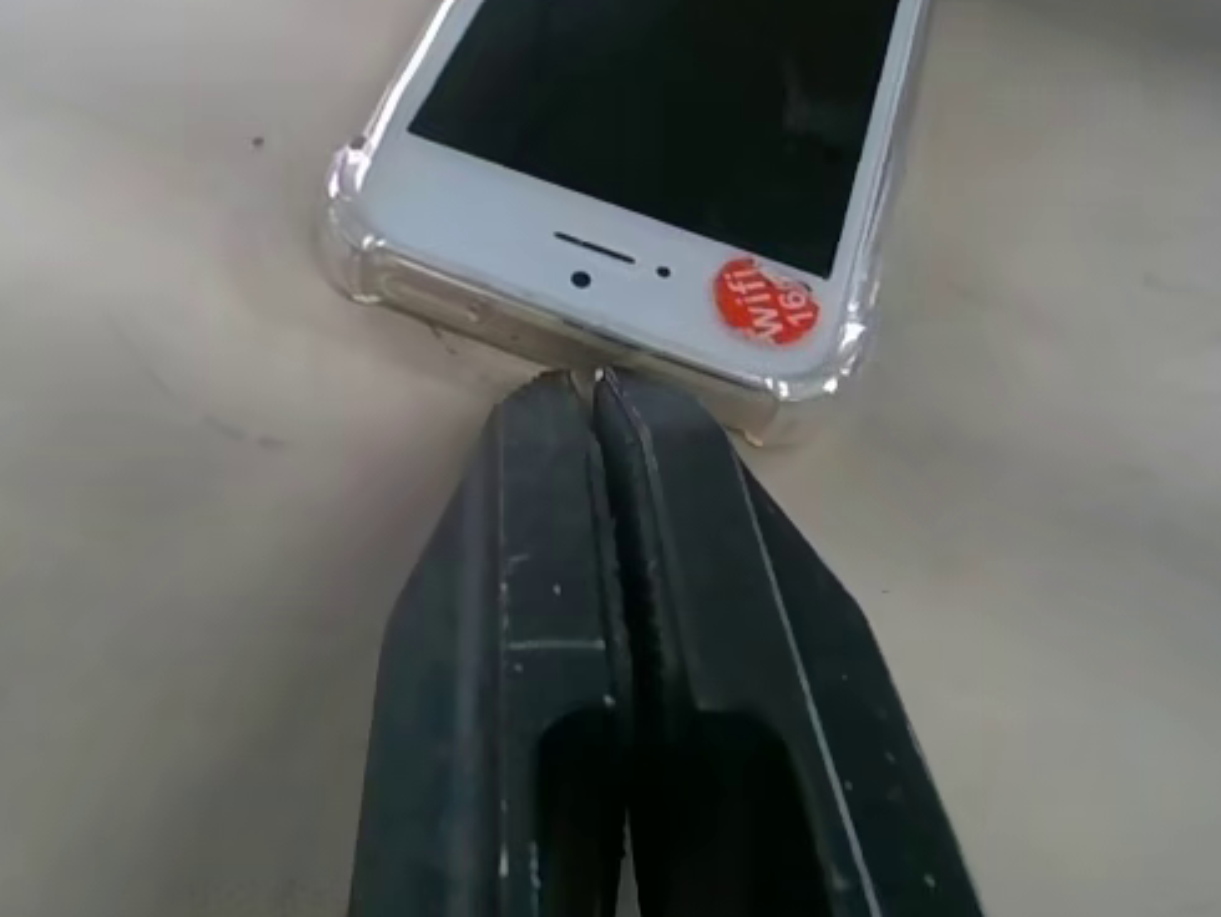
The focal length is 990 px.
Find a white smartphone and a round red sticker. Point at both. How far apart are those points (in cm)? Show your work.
White smartphone: pixel (629, 160), depth ≈ 11.3 cm
Round red sticker: pixel (771, 310), depth ≈ 10.6 cm
Gap across the image ≈ 2.3 cm
Depth gap = 11.3 − 10.6 = 0.7 cm
Total distance = √(gap across the image² + depth gap²) = √(2.3² + 0.7²) = 2.4 cm
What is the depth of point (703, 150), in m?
0.12
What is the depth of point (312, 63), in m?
0.12
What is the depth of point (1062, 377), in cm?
11.7
